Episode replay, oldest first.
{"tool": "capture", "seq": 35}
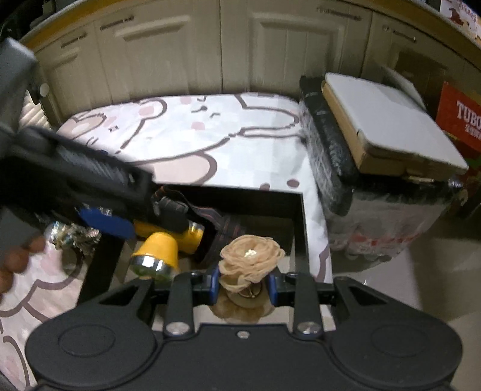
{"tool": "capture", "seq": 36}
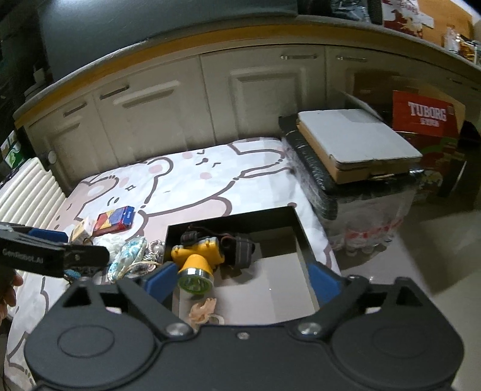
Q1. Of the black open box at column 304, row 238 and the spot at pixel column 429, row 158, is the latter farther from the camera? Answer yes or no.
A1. Yes

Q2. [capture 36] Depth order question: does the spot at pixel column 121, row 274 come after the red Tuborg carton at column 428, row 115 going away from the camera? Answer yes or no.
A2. No

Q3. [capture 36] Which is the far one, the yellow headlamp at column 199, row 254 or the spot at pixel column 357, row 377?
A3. yellow headlamp at column 199, row 254

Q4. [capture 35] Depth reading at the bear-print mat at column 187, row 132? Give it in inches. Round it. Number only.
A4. 16

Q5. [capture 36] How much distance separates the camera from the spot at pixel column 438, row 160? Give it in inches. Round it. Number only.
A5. 18

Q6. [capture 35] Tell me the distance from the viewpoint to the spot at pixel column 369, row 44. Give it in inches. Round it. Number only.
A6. 14

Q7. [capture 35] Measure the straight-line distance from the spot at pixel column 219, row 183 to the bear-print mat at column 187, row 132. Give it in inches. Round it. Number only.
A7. 6

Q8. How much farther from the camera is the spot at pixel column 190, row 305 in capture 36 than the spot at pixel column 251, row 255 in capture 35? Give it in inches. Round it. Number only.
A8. 6

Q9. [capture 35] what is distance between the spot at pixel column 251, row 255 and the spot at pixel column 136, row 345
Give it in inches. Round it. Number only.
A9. 3

